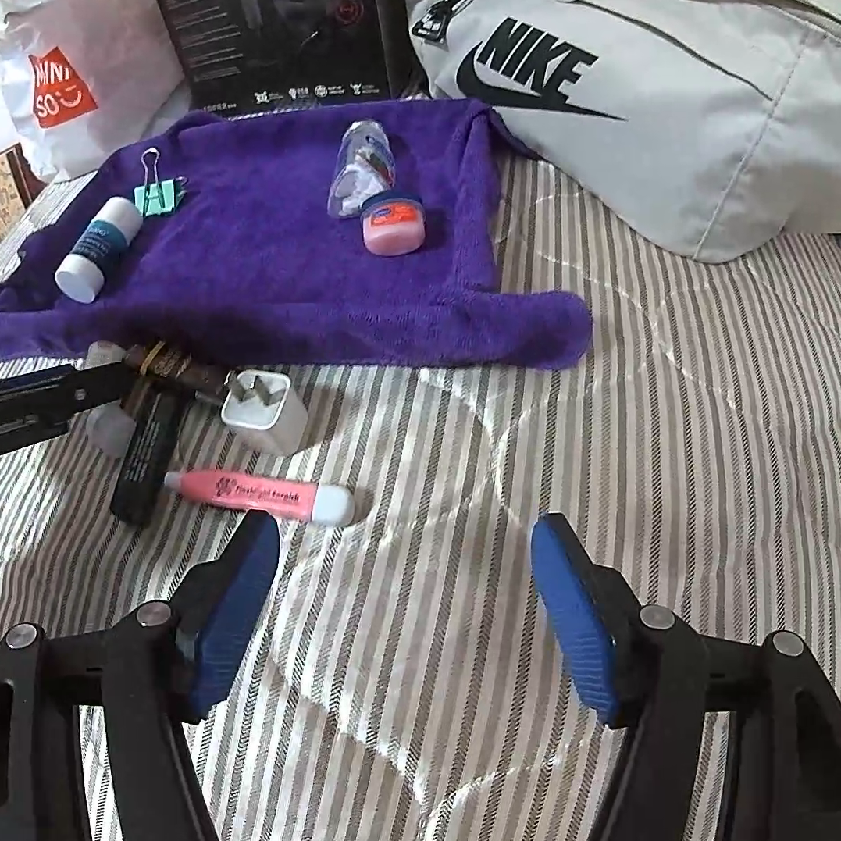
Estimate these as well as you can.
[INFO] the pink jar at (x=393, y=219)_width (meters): 0.03
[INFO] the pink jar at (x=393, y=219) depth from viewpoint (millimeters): 245
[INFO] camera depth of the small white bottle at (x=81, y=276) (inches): 10
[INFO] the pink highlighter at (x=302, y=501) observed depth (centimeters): 18
